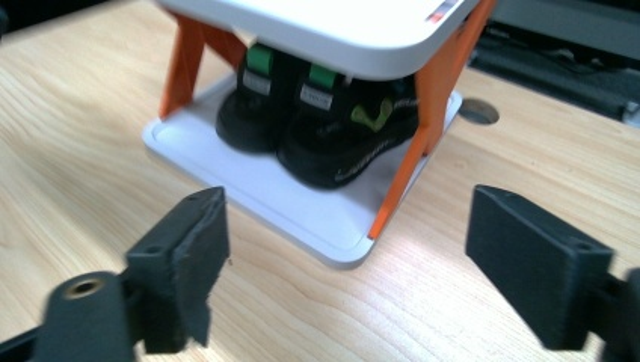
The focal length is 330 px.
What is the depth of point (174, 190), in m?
0.275
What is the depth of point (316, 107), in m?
0.255
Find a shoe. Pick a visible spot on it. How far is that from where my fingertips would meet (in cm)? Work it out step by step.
Where the fingertips would meet: at (345, 199), depth ≈ 11.2 cm
Shoe: at (257, 109), depth ≈ 28.9 cm
Forward = object depth - fingertip depth = 28.9 - 11.2 = 17.7 cm
Right of the fingertips ≈ -6.3 cm
Down from the fingertips ≈ -6.9 cm
Total distance = sqrt(forward^2 + right^2 + down^2) = sqrt(17.7^2 + (-6.3)^2 + (-6.9)^2) = 20.0 cm
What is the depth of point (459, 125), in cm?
33.9
